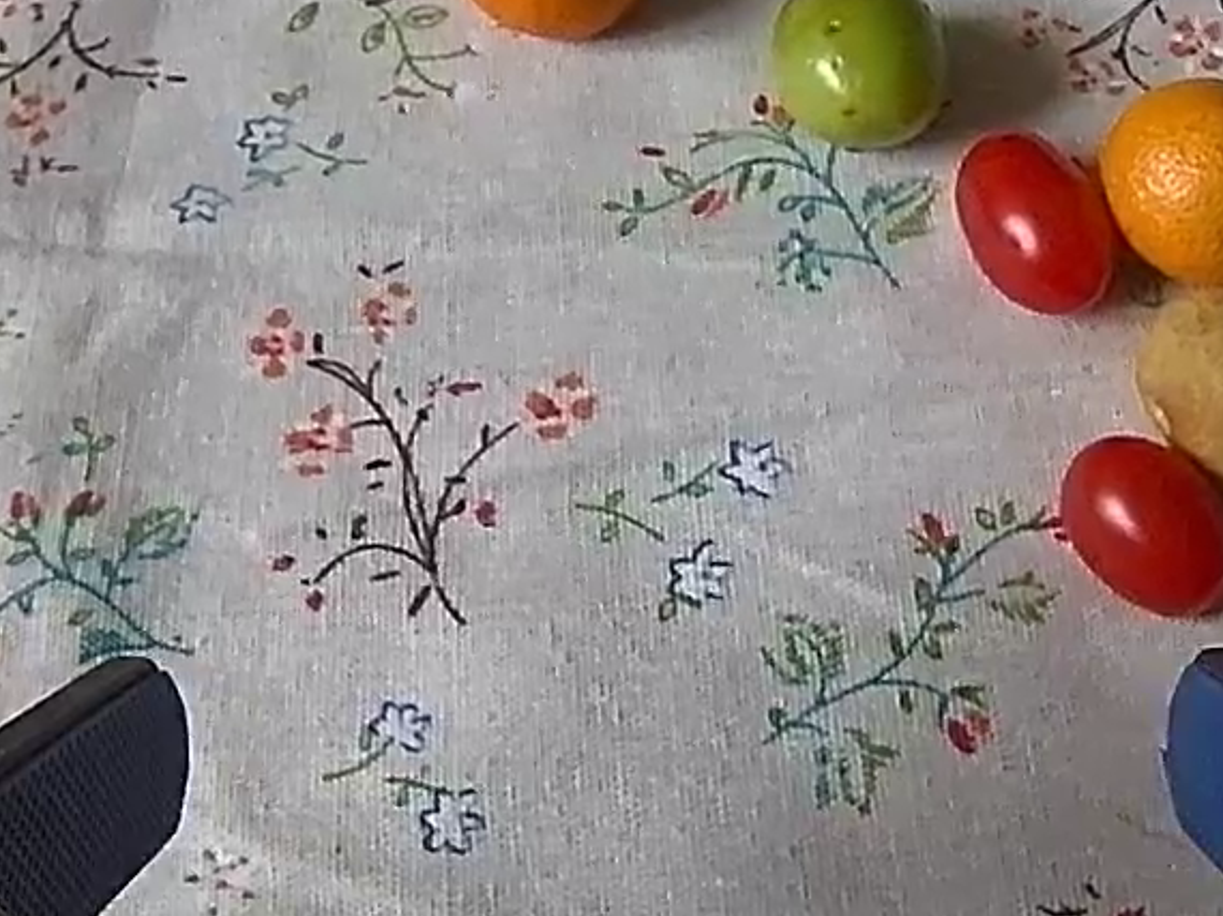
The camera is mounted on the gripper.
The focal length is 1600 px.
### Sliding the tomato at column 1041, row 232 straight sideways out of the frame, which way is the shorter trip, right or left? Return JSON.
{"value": "right"}

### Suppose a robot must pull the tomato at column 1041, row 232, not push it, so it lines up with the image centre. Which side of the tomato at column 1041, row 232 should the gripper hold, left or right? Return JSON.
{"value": "left"}

